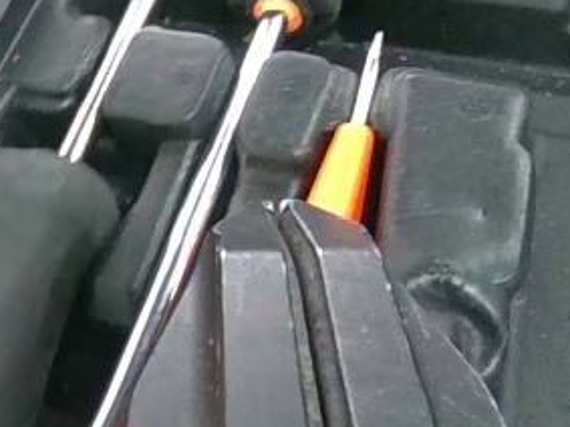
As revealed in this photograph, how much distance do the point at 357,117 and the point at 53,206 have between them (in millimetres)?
48

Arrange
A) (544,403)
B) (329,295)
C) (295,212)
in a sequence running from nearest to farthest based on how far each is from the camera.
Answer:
(329,295), (295,212), (544,403)

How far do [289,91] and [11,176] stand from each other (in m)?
0.044

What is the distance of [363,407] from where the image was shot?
0.202 feet

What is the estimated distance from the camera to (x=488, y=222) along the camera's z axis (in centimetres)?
11.0

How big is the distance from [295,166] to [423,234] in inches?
0.85

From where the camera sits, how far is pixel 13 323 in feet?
0.323

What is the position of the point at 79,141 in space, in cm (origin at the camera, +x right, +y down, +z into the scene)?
(-3.2, -1.1, 12.1)

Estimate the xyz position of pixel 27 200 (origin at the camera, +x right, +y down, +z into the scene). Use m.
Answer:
(-0.035, -0.002, 0.107)

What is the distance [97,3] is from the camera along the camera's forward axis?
0.143 metres

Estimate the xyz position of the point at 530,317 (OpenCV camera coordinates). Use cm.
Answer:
(3.6, 1.5, 12.3)

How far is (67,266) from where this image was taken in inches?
4.18

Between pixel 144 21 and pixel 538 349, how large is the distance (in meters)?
0.082

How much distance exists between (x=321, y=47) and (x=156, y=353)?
9.5 cm

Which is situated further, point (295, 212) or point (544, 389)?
point (544, 389)

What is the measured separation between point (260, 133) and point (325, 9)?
0.033 metres

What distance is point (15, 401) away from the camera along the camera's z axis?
9.5cm

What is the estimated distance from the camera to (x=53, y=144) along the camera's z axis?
12.7 cm

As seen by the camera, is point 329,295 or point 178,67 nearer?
point 329,295

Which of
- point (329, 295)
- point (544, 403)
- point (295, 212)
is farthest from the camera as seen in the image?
point (544, 403)

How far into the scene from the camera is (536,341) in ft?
0.398

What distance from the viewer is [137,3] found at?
139mm

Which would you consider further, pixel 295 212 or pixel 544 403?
pixel 544 403
